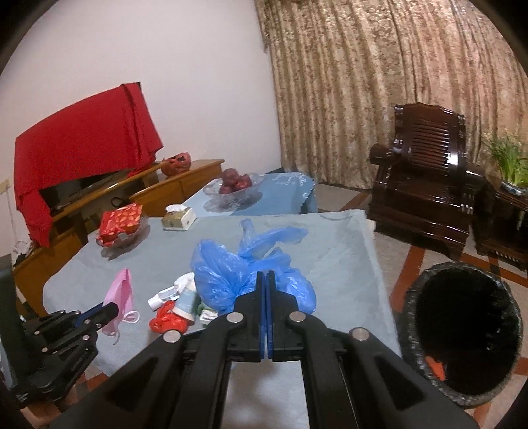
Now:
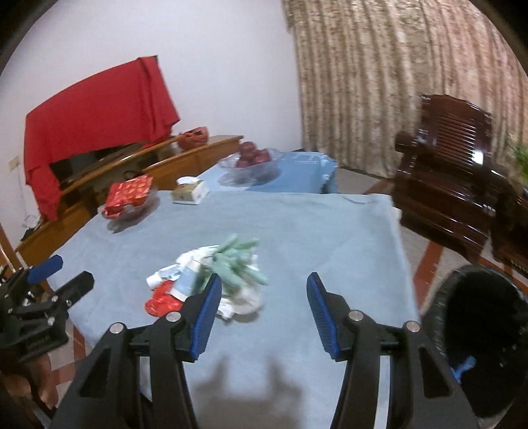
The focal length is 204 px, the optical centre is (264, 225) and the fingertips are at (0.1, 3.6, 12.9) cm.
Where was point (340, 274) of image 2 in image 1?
[320, 285]
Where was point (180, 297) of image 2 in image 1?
[182, 314]
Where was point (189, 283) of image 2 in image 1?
[189, 301]
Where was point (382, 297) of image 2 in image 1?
[359, 302]
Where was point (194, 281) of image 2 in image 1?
[193, 300]
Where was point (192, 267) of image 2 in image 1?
[191, 287]
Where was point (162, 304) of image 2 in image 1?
[166, 322]
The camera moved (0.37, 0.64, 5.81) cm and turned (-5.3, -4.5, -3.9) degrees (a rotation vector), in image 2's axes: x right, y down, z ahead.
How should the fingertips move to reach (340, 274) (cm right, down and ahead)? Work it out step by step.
In image 1: (320, 285)
Lens distortion: small
Corrected for the turn = (320, 285) rotated by (5.3, 4.5, 3.9) degrees = (332, 270)
Shift in x = 332 − 340 = -8 px, too small to triangulate
Estimated depth ≈ 34.7 cm
Right of the camera ≈ 13.9 cm
Down from the camera ≈ 9.0 cm
Offset = (right, down, depth) − fingertips = (13.9, 9.0, 34.7) − (0.1, 3.6, 12.9) = (13.8, 5.4, 21.8) cm
Between the fingers? no
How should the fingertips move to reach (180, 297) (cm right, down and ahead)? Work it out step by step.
In image 1: (182, 314)
Lens distortion: too large to triangulate
Estimated depth ≈ 30.1 cm
Right of the camera ≈ -13.9 cm
Down from the camera ≈ 11.9 cm
Offset = (right, down, depth) − fingertips = (-13.9, 11.9, 30.1) − (0.1, 3.6, 12.9) = (-14.0, 8.3, 17.2) cm
Between the fingers? no
